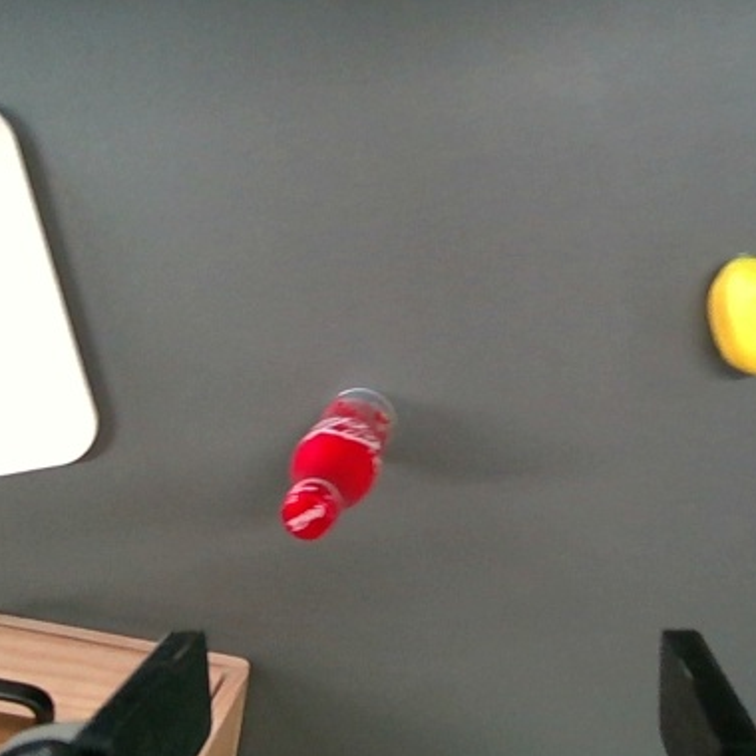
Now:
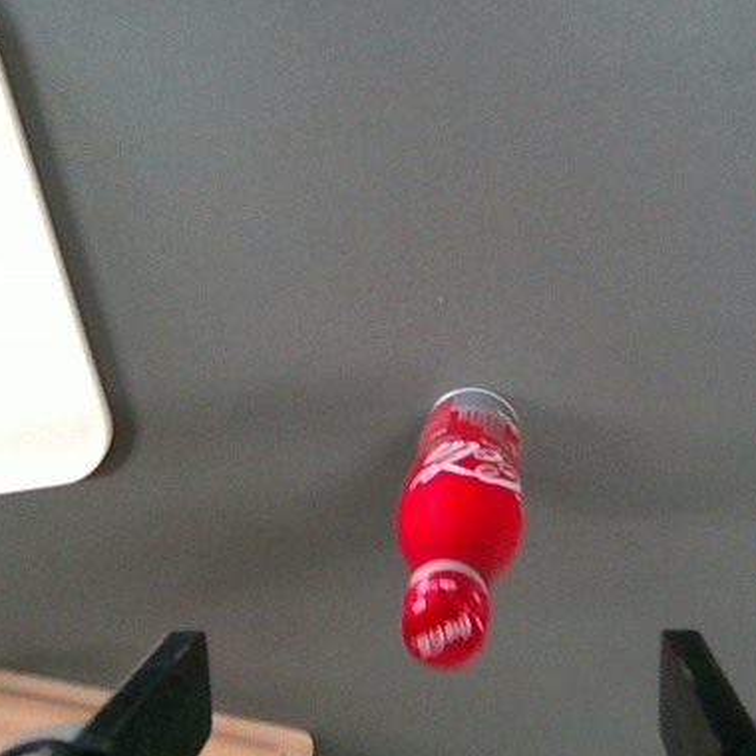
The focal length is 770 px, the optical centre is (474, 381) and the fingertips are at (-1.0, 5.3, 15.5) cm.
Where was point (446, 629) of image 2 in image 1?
[310, 516]
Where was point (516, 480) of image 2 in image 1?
[374, 441]
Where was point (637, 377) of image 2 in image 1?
[475, 378]
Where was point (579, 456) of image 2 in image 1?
[437, 437]
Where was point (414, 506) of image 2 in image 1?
[302, 455]
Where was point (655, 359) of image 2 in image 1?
[487, 365]
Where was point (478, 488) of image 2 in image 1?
[342, 443]
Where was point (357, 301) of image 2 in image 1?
[275, 328]
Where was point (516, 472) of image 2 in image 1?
[376, 438]
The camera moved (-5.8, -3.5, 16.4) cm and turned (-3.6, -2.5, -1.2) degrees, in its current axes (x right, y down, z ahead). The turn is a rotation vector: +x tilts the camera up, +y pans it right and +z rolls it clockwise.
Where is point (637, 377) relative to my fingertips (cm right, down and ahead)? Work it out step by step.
Same point in image 1: (475, 378)
Lens distortion: small
Without the rotation = (475, 378) rotated by (3.6, 2.5, 1.2) degrees = (509, 330)
Disparity in x = 509 - 637 = -128 px
Pixels from centre = 509 - 474 = 35 px
Depth = (focal length × move right - pixels from centre × move ahead) / disparity = (770 × (-5.8) - 35 × 16.4) / (-128) = (-4466 - 574) / (-128) = -5040 / (-128) = 39.4 cm
Right of the camera = (x - centre x) × depth / focal length = (637 - 474) × 39.4 / 770 = 8.3 cm
Down from the camera = (y - centre y) × depth / focal length = (377 - 381) × 39.4 / 770 = -0.2 cm
Offset = (right, down, depth) - fingertips = (8.3, -0.2, 39.4) - (-1.0, 5.3, 15.5) = (9.3, -5.5, 23.9) cm
Between the fingers? no
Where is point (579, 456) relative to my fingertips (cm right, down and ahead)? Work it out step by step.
Same point in image 1: (437, 437)
Lens distortion: small
Without the rotation = (437, 437) rotated by (3.6, 2.5, 1.2) degrees = (470, 388)
Disparity in x = 470 - 579 = -109 px
Pixels from centre = 470 - 474 = -4 px
Depth = (focal length × move right - pixels from centre × move ahead) / disparity = (770 × (-5.8) - (-4) × 16.4) / (-109) = (-4466 - (-65.6)) / (-109) = -4400.4 / (-109) = 40.4 cm
Right of the camera = (x - centre x) × depth / focal length = (579 - 474) × 40.4 / 770 = 5.5 cm
Down from the camera = (y - centre y) × depth / focal length = (456 - 381) × 40.4 / 770 = 3.9 cm
Offset = (right, down, depth) - fingertips = (5.5, 3.9, 40.4) - (-1.0, 5.3, 15.5) = (6.5, -1.4, 24.9) cm
Between the fingers? no
